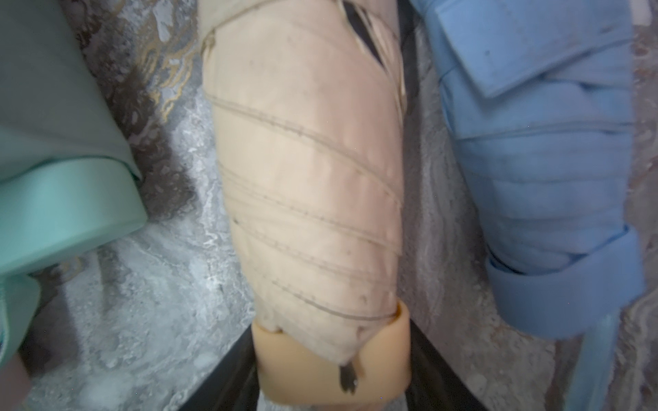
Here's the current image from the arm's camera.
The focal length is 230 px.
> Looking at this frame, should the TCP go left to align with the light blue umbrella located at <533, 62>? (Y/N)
N.
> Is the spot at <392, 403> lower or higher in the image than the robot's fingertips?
Lower.
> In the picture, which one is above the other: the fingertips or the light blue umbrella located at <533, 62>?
The light blue umbrella located at <533, 62>.
